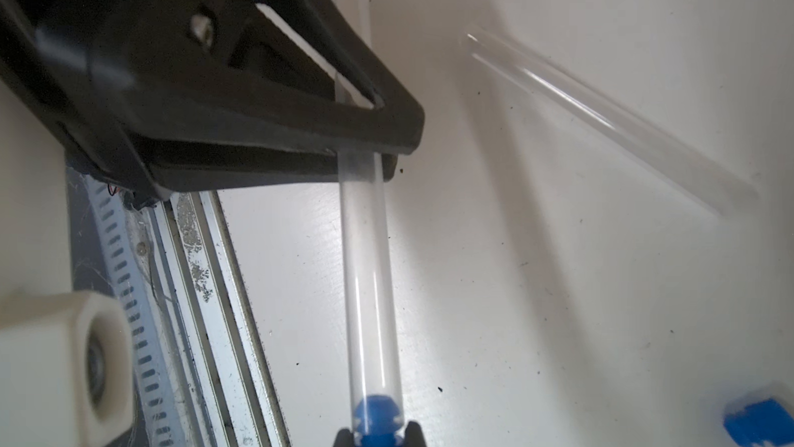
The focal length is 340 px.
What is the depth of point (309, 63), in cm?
11.4
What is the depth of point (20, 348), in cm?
5.6
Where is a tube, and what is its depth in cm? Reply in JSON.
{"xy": [373, 340], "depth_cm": 9.4}
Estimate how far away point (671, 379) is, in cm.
16.0
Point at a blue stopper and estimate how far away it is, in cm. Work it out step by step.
Position in the image: (376, 413)
Edges: (356, 445), (401, 444)
Size in pixels = sqrt((401 - 356)^2 + (445 - 444)^2) = 45 px
Actual size ≈ 1.2 cm
Depth = focal length * actual size / size in pixels = 340 * 1.2 / 45 = 9.1 cm
